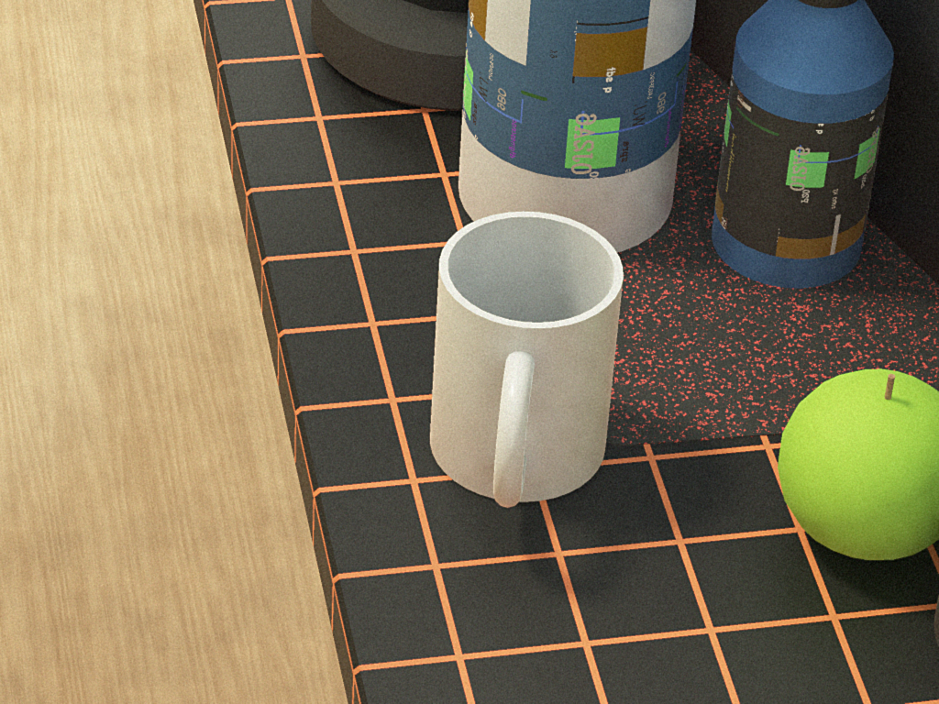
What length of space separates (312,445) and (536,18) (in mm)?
182

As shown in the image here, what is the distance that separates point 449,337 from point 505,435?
5.2 centimetres

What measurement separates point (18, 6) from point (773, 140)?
1.769 m

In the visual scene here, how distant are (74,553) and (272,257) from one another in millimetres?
1132

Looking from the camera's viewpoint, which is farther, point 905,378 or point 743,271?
point 743,271

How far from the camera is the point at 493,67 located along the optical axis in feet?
3.948

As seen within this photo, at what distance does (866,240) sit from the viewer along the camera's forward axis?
1263mm

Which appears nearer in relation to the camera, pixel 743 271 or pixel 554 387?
pixel 554 387

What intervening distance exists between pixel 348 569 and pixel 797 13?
10.71 inches

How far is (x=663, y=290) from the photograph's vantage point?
1.233 meters

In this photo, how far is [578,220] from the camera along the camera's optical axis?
123.3 cm

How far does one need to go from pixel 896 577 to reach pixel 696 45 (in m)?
0.323

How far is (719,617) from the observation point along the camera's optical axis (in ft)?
3.601

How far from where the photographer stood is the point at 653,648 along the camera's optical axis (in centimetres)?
108.5

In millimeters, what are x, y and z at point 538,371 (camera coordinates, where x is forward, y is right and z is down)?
(1096, 24, 7)

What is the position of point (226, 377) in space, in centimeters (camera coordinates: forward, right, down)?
(249.1, -19.4, 2.0)

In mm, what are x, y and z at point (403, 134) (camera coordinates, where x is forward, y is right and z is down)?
(1303, -27, -91)

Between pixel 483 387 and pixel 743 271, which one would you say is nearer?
pixel 483 387

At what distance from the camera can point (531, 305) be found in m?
1.157

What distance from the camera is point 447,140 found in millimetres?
1301

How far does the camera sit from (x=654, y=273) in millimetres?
1240
